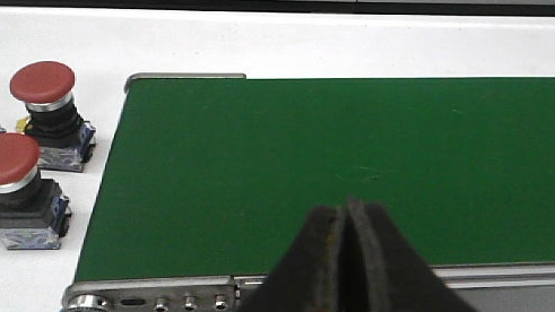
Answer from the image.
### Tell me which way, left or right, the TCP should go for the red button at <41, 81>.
left

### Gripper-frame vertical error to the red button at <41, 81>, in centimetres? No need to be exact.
3cm down

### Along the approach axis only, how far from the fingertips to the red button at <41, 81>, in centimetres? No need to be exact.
25cm

